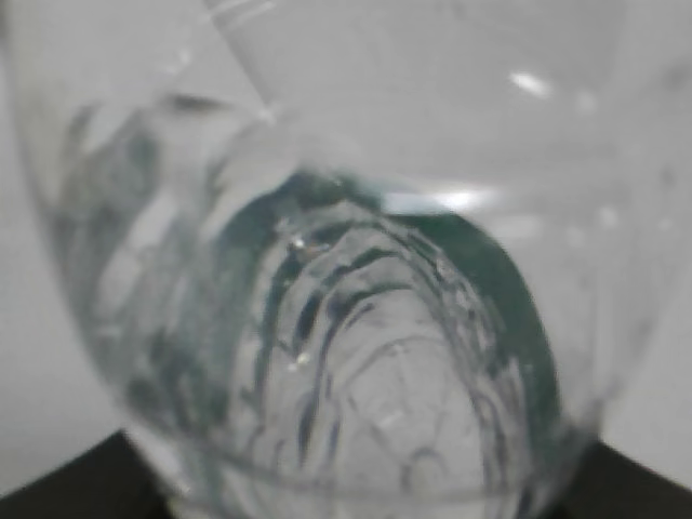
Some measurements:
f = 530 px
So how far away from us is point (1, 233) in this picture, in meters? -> 0.234 m
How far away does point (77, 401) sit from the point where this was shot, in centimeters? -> 21.4 cm
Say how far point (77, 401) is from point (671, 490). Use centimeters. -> 21.4 cm
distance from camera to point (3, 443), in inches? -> 7.3 in
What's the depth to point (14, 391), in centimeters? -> 20.0 cm
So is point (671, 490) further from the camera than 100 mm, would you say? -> No
